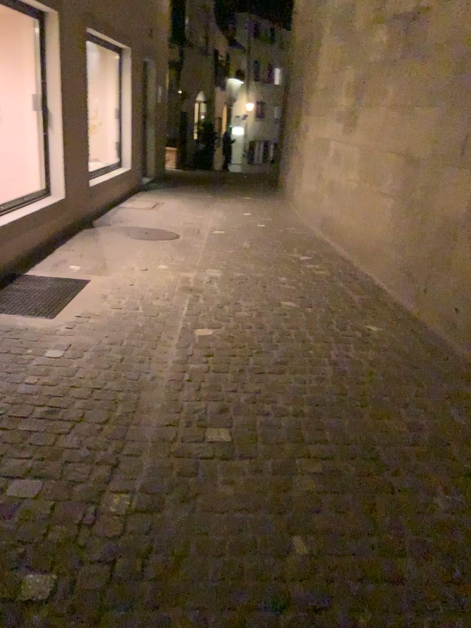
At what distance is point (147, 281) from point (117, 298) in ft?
1.48

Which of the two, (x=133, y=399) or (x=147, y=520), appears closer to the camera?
(x=147, y=520)

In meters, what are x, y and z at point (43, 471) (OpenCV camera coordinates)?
(-0.73, 0.60, 2.19)

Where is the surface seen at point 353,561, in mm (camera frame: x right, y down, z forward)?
(370, 778, 1836)

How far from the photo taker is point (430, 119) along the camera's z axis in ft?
13.6

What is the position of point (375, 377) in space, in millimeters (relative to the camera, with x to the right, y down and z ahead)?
(736, 336, 3088)

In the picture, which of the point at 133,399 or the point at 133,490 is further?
the point at 133,399

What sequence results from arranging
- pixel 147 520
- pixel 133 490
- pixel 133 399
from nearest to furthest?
pixel 147 520
pixel 133 490
pixel 133 399

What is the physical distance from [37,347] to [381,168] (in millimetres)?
3225

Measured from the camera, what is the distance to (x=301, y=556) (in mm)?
1854

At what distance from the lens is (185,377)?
302 centimetres

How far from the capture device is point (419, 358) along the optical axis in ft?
10.9

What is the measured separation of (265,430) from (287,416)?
16 centimetres

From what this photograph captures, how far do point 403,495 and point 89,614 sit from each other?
3.83 ft

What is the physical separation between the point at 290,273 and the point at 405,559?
328cm

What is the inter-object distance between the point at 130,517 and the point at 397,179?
3.57m

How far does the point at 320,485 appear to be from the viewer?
220 cm

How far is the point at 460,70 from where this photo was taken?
12.2 ft

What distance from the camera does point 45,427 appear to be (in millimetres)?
2478

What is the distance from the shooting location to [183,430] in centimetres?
255

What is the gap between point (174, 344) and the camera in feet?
11.2

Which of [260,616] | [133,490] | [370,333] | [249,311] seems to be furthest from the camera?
[249,311]
